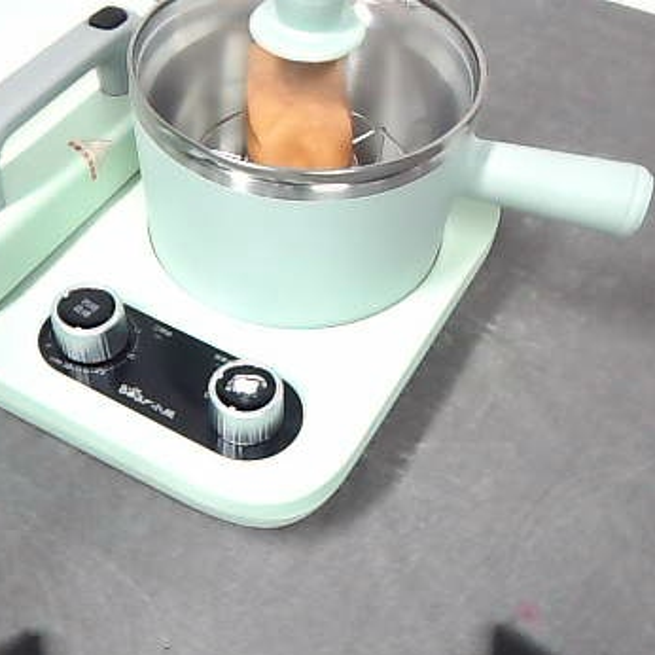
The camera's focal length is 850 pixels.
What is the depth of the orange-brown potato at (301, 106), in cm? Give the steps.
Real span ~ 4.5 cm
Edge pixels: (247, 106), (347, 106)
Span in the image = 347 - 247 = 100 px
Distance = focal length * real span / span in the image = 850 * 4.5 / 100 = 38.2 cm
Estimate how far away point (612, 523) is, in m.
0.42
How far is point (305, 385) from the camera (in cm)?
39.0
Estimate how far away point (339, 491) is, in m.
0.42
